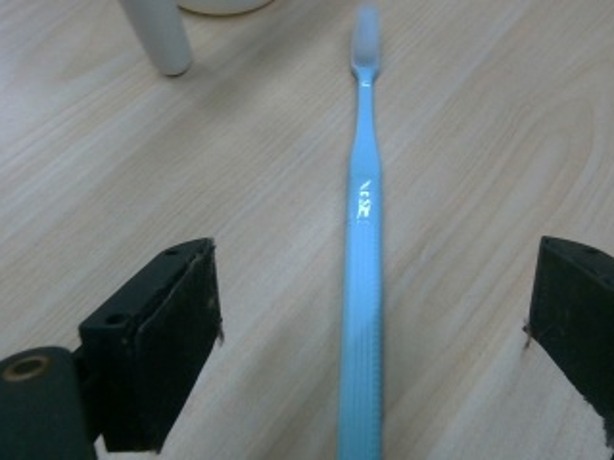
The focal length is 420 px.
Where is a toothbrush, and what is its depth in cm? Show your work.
Pixel: (361, 250)
Edges: (345, 231), (380, 232)
Size in pixels = √((380 - 345)² + (232 - 231)²) = 35 px
Actual size ≈ 1.2 cm
Distance = focal length × actual size / size in pixels = 420 × 1.2 / 35 = 14.4 cm
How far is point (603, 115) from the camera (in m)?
0.175
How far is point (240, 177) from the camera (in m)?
0.155
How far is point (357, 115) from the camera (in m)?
0.166
